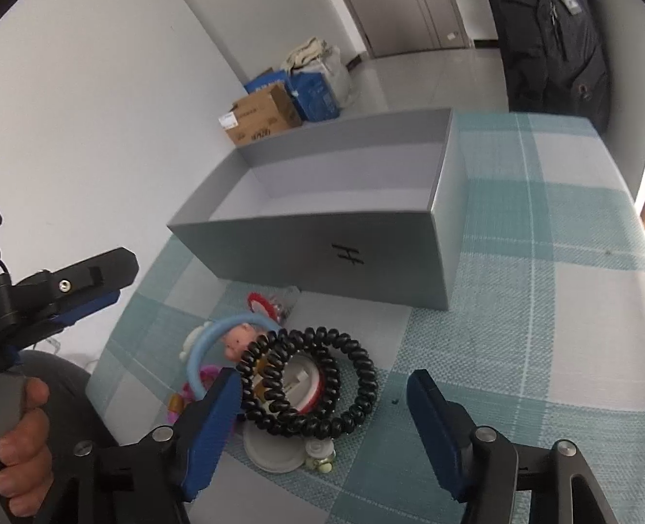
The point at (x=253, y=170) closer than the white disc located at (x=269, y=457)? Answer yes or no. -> No.
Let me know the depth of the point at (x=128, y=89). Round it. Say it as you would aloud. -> Thirty-one inches.
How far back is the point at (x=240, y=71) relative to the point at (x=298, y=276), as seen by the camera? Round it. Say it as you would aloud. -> Forty-two inches.
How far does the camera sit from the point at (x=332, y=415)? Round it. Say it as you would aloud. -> Five inches.
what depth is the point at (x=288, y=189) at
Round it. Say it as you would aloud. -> Ten inches.
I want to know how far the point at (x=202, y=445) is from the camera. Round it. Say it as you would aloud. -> Three inches.
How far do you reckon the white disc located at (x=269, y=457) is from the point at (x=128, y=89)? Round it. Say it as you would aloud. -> Forty-eight inches.
